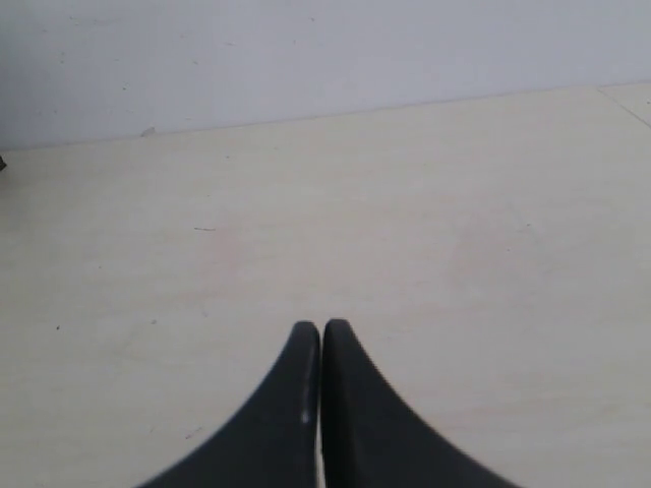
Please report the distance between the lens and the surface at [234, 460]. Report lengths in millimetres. Approximately 65 millimeters
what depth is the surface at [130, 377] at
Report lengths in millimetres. Approximately 340 millimeters
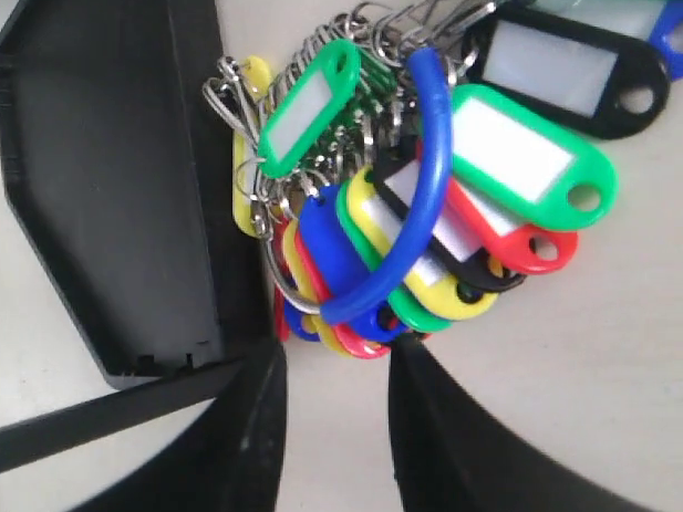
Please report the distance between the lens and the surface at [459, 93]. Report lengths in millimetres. Approximately 136 millimeters
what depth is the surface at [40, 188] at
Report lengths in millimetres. Approximately 359 millimeters
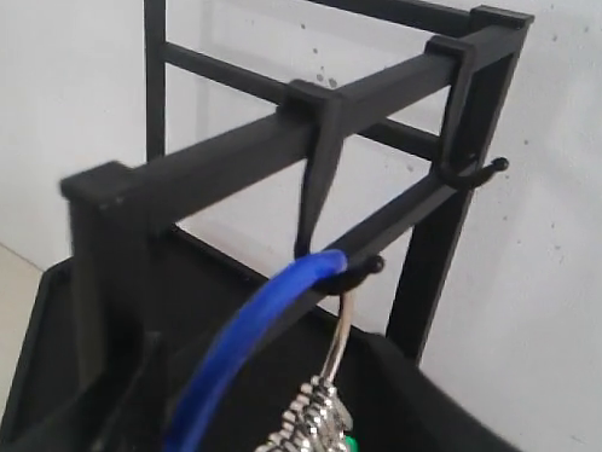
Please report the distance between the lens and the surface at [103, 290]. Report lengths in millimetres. Approximately 110 millimeters
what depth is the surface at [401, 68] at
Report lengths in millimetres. Approximately 186 millimeters
